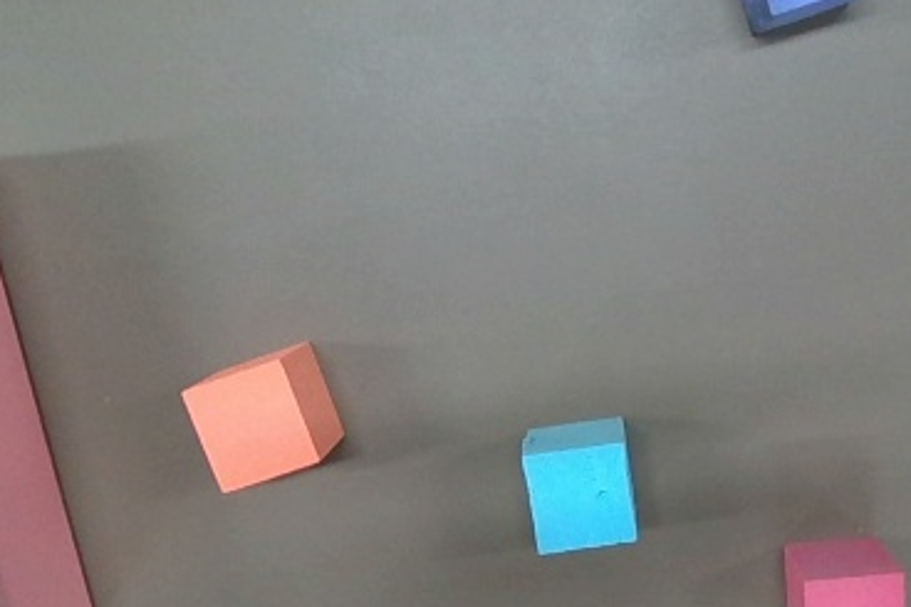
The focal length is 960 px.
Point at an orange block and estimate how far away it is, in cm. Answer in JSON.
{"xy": [266, 422], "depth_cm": 53.0}
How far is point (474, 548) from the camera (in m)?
0.611
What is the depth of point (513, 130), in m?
0.556
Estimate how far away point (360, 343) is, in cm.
58.2
